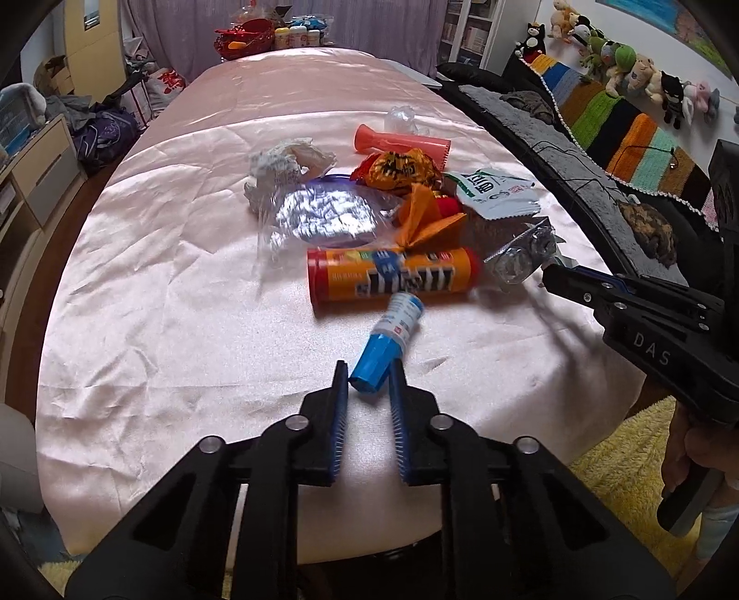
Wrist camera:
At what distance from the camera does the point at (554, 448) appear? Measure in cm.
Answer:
12.6 cm or so.
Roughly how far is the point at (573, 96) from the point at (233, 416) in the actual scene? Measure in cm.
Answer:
Somewhere around 177.1 cm.
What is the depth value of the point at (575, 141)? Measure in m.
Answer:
About 1.005 m.
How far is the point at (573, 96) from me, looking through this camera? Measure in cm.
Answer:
90.9 cm from the camera.
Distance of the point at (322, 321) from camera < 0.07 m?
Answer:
No.
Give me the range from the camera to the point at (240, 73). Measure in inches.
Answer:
About 18.4 in from the camera.
